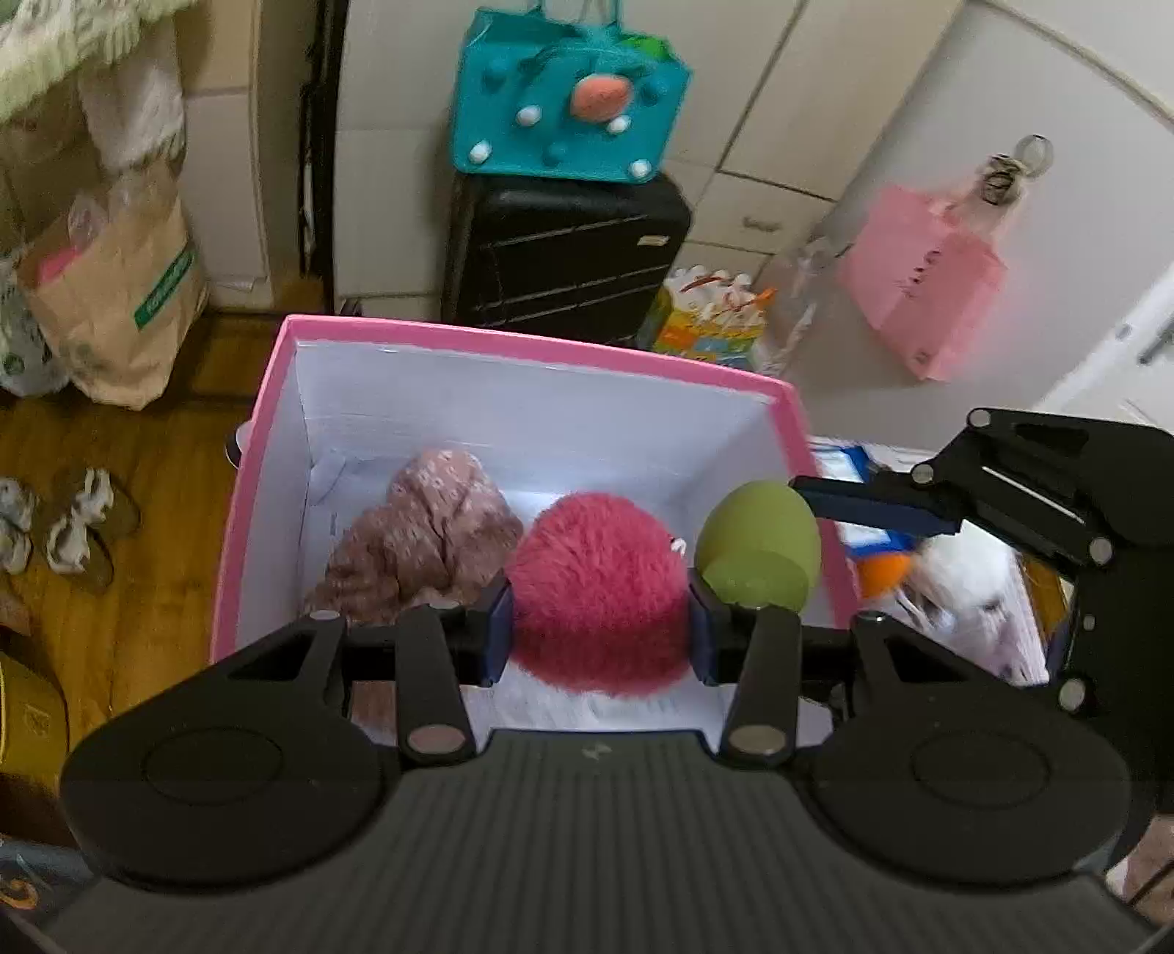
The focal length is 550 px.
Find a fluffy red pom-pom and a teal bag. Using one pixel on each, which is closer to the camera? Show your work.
Fluffy red pom-pom: pixel (596, 581), depth: about 13.3 cm
Teal bag: pixel (560, 100), depth: about 57.0 cm
Compare the depths: 13.3 < 57.0
Answer: fluffy red pom-pom
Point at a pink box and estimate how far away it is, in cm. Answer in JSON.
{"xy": [356, 395], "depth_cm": 19.5}
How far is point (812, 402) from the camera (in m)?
1.192
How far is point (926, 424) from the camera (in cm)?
88.3
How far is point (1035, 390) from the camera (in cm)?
65.5
